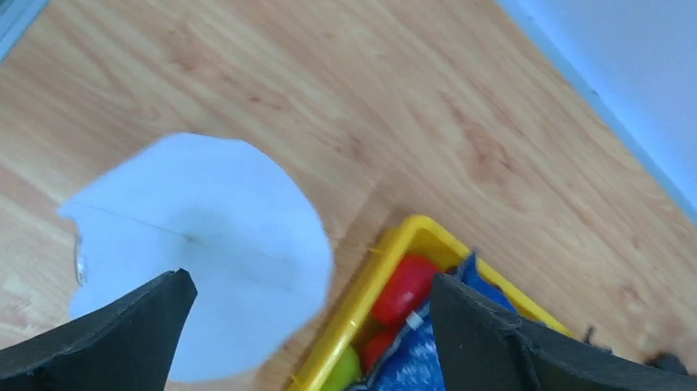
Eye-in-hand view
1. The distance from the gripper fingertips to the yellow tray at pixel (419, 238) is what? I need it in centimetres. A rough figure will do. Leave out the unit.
31
